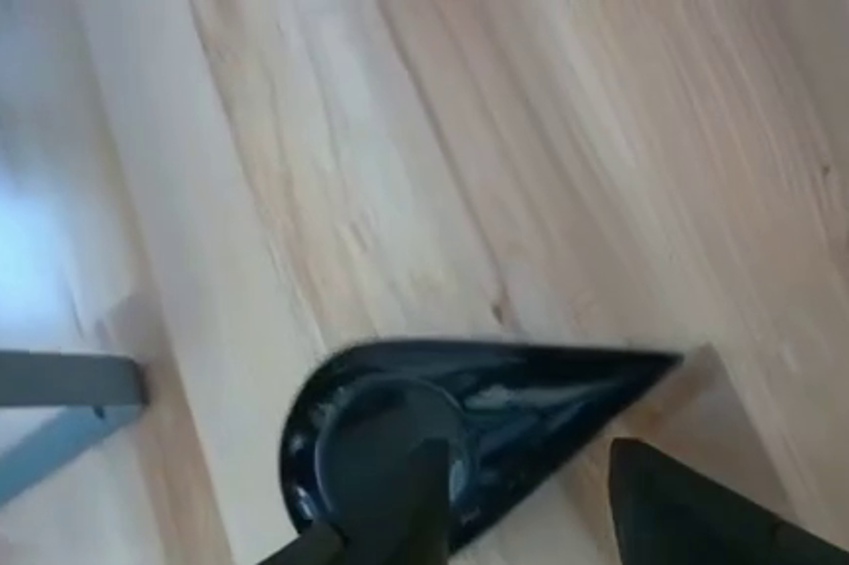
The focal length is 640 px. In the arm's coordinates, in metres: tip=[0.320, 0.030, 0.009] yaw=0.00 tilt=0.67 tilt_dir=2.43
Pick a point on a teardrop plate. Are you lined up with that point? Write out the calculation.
Teardrop plate: at (469, 438)
Going straight down, the gripper lands at: (559, 466)
Error right in the picture ≈ -0.016 m
Error up in the picture ≈ 0.005 m
Picture right, in the arm's axes = (cos(yaw), sin(yaw)) = (cos(0.00), sin(0.00)) = (1.000, 0.000)
Picture up, in the arm's axes = (-sin(yaw), cos(yaw)) = (0.000, 1.000)
Move = error right × picture right + error up × picture up = -0.016 × (1.000, 0.000) + 0.005 × (0.000, 1.000) = (-0.016, 0.005) m
Goal = tip + move = (0.320, 0.030) + (-0.016, 0.005) = (0.304, 0.035) m
Length of the move = √((-0.016)² + 0.005²) = 0.017 m
Lined up (within 0.02 m)? 0.017 < 0.02, so yes
